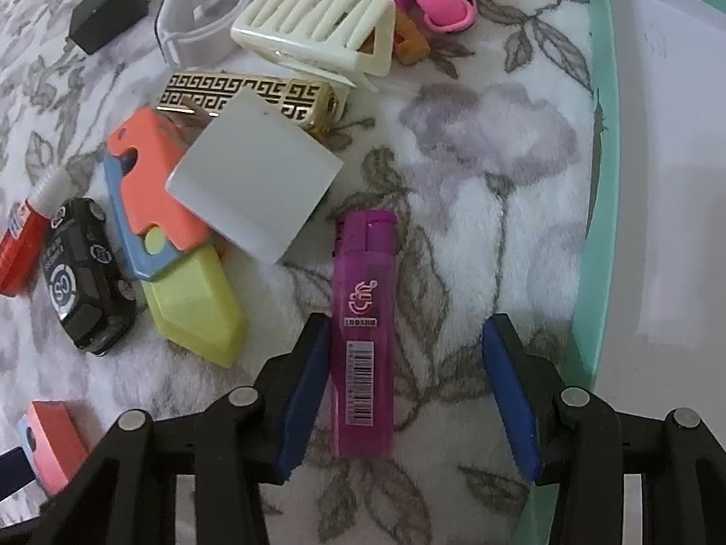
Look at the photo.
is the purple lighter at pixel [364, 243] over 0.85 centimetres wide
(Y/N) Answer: Y
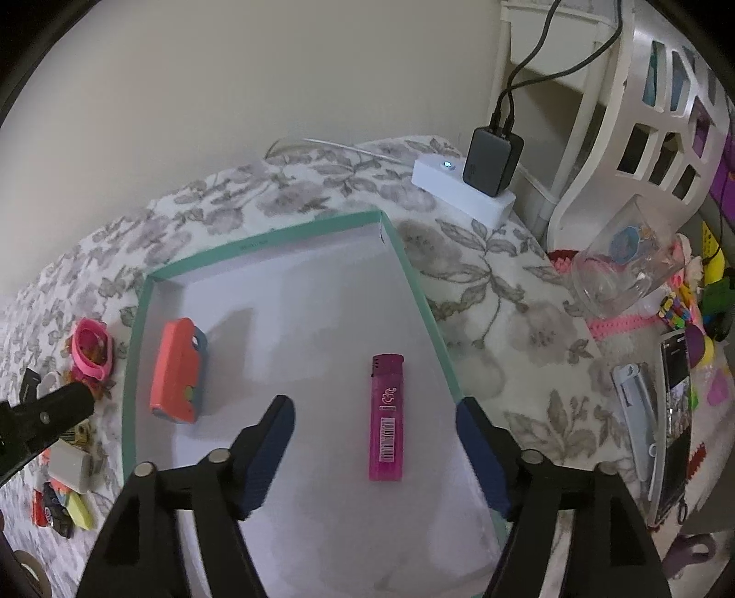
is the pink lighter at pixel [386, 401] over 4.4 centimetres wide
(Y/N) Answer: N
